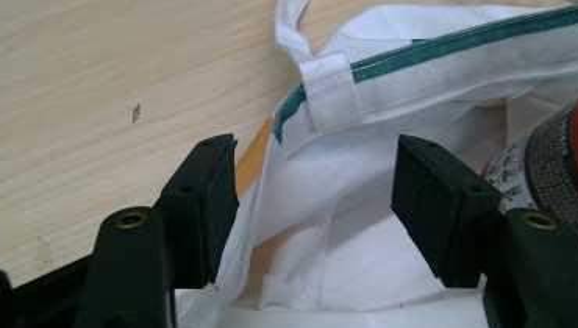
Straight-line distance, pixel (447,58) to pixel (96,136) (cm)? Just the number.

23.7

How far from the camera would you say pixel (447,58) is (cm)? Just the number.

16.0

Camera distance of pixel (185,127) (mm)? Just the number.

252

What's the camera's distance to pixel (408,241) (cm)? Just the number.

21.4

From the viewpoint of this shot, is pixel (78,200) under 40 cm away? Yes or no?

Yes

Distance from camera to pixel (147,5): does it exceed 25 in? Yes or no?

No

